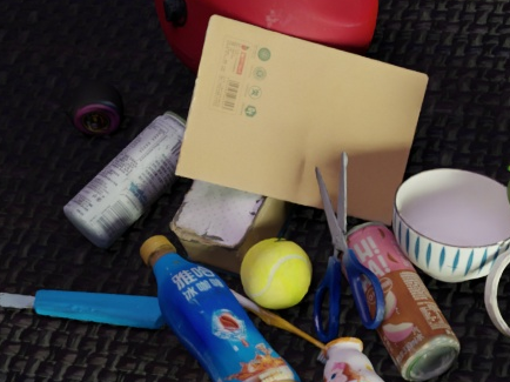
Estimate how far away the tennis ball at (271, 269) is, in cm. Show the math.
Edge pixels: (239, 273), (312, 273)
Actual size ≈ 6.6 cm
Apparent size = 312 - 239 = 73 px
Focal length ≈ 1080 px
Depth = focal length · actual size / apparent size = 1080 · 6.6 / 73 = 97.6 cm
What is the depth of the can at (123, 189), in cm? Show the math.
Edge pixels: (76, 228), (185, 123)
Actual size ≈ 15.1 cm
Apparent size = √((185 - 76)² + (228 - 123)²) = 151 px
Depth = focal length · actual size / apparent size = 1080 · 15.1 / 151 = 108.0 cm
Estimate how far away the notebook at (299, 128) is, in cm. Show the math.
Edge pixels: (192, 93), (411, 149)
Actual size ≈ 20.8 cm
Apparent size = √((411 - 192)² + (149 - 93)²) = 226 px
Depth = focal length · actual size / apparent size = 1080 · 20.8 / 226 = 99.4 cm
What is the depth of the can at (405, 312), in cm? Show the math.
Edge pixels: (354, 226), (438, 376)
Actual size ≈ 15.2 cm
Apparent size = √((438 - 354)² + (376 - 226)²) = 172 px
Depth = focal length · actual size / apparent size = 1080 · 15.2 / 172 = 95.4 cm
